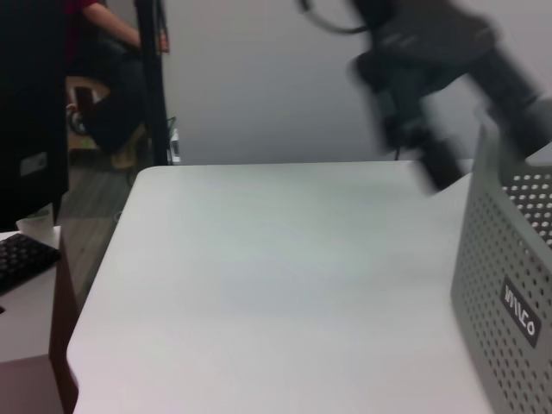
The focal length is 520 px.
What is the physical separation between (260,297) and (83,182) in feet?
6.94

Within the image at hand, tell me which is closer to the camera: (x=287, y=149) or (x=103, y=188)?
(x=287, y=149)

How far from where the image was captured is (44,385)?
2.557 ft

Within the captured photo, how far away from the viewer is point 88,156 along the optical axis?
2.69 meters

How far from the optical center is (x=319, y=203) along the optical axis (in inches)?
27.22

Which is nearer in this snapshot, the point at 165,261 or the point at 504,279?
the point at 504,279

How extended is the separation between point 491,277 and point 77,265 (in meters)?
1.71

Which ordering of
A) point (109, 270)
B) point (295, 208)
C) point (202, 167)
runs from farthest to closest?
1. point (202, 167)
2. point (295, 208)
3. point (109, 270)

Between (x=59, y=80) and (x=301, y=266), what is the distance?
54.6cm

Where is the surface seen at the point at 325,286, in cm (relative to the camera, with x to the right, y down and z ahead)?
(4.6, 7.9, 54.0)

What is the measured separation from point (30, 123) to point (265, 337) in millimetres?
579

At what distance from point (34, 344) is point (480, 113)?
0.69m

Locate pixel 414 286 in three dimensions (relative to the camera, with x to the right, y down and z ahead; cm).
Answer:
(13.7, 7.8, 53.8)

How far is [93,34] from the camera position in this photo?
2.24 m

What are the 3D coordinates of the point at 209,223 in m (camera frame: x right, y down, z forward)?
(-0.090, 0.016, 0.651)

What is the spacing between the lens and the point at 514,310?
359mm

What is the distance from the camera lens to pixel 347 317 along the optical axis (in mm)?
499

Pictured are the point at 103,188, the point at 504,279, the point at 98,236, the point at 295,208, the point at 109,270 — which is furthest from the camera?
the point at 103,188

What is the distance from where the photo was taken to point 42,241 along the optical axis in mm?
998

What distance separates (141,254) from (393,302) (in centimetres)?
28.4

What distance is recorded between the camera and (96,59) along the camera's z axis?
2.29 meters

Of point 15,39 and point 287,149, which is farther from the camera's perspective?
point 287,149

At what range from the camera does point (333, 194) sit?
0.71 metres
